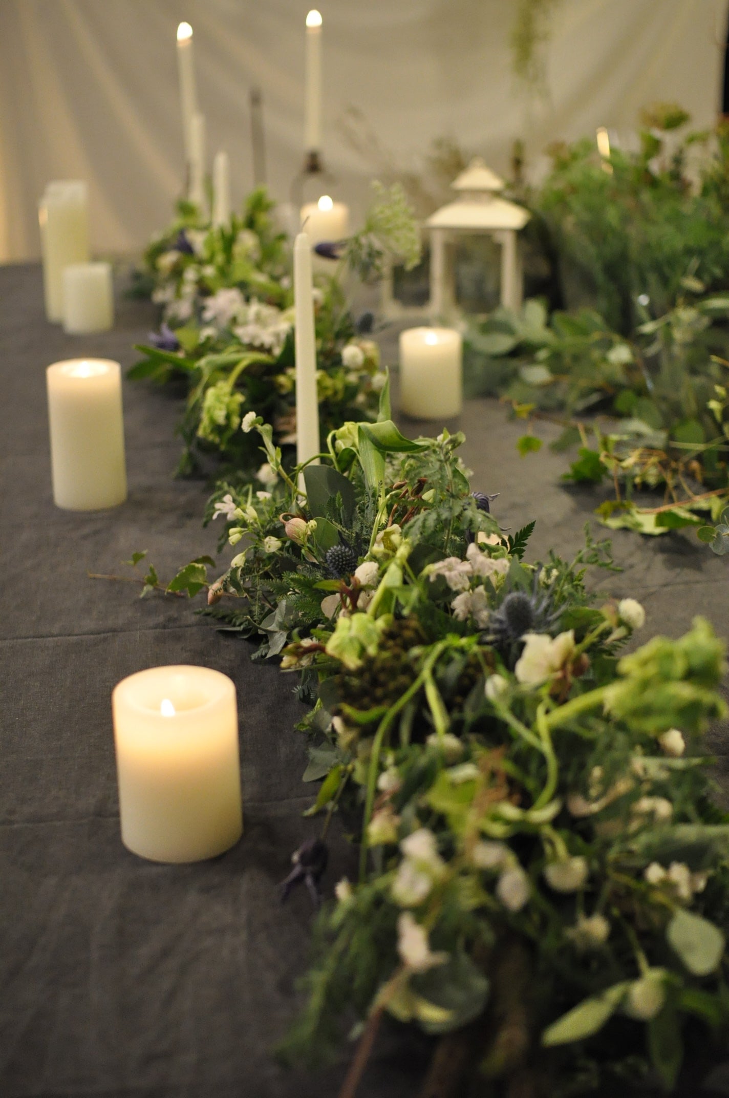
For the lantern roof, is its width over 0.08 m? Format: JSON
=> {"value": true}
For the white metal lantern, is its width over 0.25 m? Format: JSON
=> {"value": false}
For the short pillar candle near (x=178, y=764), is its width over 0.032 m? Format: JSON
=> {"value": true}
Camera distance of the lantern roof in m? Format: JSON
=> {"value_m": 2.00}
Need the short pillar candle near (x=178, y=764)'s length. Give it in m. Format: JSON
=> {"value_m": 0.13}
